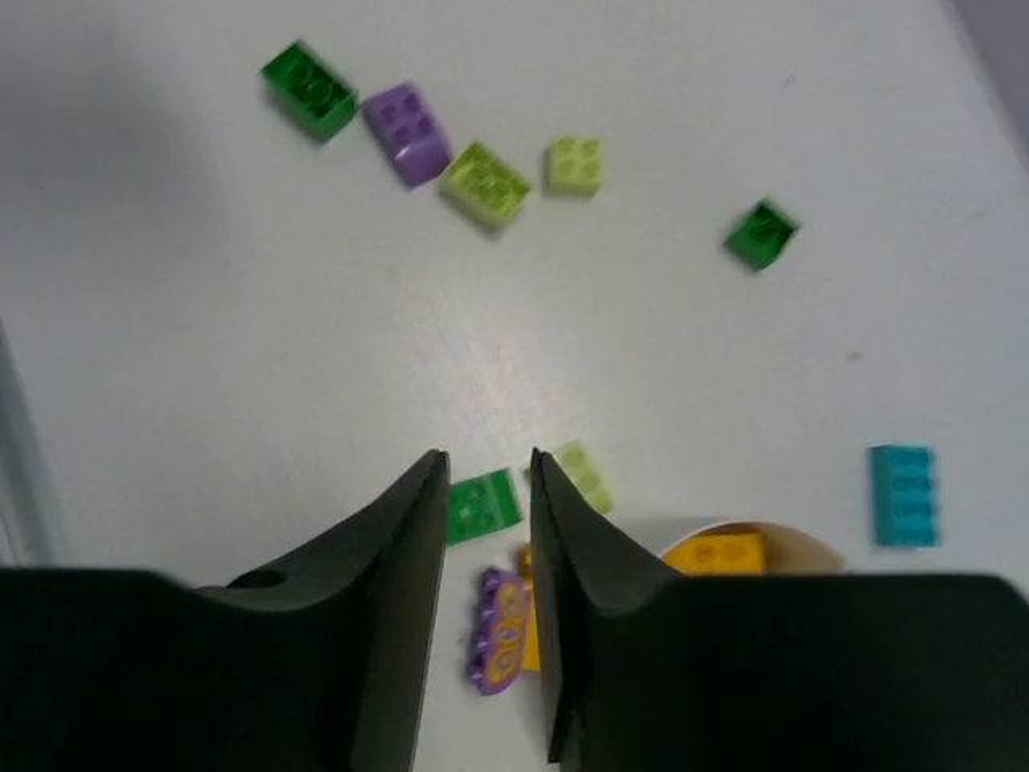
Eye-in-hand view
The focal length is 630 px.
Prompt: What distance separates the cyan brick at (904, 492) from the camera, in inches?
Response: 15.5in

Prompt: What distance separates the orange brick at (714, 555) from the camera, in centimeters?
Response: 29.9cm

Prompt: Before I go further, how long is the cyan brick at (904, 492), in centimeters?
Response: 6.3cm

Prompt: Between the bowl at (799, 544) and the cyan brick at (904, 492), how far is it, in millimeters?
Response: 142mm

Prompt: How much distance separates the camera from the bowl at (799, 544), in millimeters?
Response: 303mm

